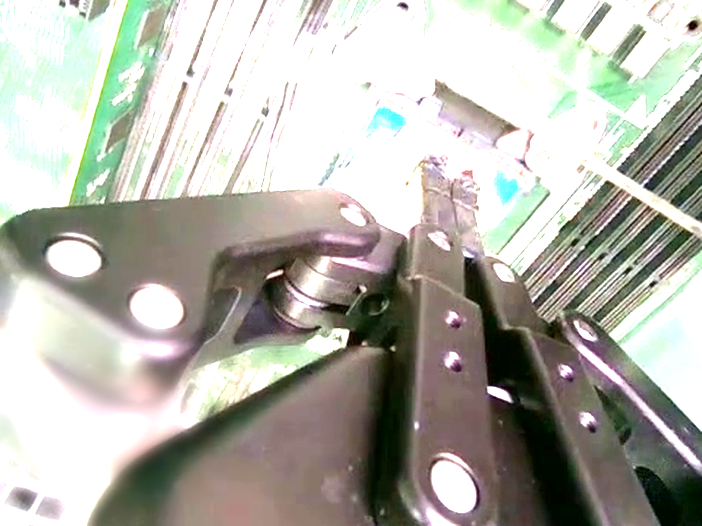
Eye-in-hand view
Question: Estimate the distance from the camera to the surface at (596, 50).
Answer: approx. 13 cm

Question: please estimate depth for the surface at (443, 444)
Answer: approx. 7 cm

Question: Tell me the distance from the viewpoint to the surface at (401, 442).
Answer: approx. 7 cm

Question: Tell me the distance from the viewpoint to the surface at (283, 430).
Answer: approx. 7 cm

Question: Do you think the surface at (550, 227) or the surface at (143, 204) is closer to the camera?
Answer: the surface at (143, 204)

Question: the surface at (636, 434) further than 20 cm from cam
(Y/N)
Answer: N

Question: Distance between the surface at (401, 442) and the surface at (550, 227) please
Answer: approx. 12 cm

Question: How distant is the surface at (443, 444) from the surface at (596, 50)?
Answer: approx. 11 cm

